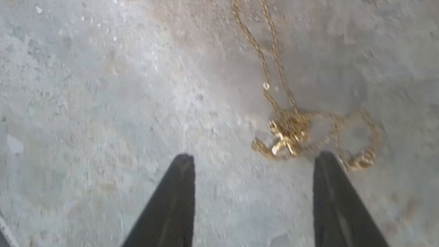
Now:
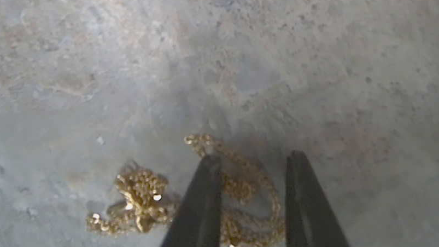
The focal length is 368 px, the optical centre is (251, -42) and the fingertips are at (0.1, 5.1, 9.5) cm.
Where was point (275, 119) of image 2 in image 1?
[398, 96]
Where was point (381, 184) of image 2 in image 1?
out of view
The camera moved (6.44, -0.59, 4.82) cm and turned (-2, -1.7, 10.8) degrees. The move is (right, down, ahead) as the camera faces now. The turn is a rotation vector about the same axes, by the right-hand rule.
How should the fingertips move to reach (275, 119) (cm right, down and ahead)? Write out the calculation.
Match in image 1: (398, 96)
Lens distortion: small
Corrected for the turn = (398, 96) rotated by (2, 1.7, -10.8) degrees = (431, 52)
Shift in x = 431 − 275 = 156 px
Pixels from centre = 431 − 251 = 180 px
Depth = (focal length × move right − pixels from centre × move ahead) / shift = (368 × 6.44 − 180 × 4.82) / 156 = (2369.92 − 867.6) / 156 = 1502.32 / 156 = 9.6 cm
Right of the camera ≈ 0.6 cm
Down from the camera ≈ 3.9 cm
Offset = (right, down, depth) − fingertips = (0.6, 3.9, 9.6) − (0.1, 5.1, 9.5) = (0.5, -1.2, 0.1) cm
Between the fingers? maybe
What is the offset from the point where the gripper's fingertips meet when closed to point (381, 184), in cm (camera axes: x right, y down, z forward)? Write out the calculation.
Match in image 1: out of view, so can't triangulate
Depth ≈ 9.7 cm
Right of the camera ≈ 3.4 cm
Down from the camera ≈ 5.5 cm
Offset = (right, down, depth) − fingertips = (3.4, 5.5, 9.7) − (0.1, 5.1, 9.5) = (3.3, 0.4, 0.2) cm
Between the fingers? maybe
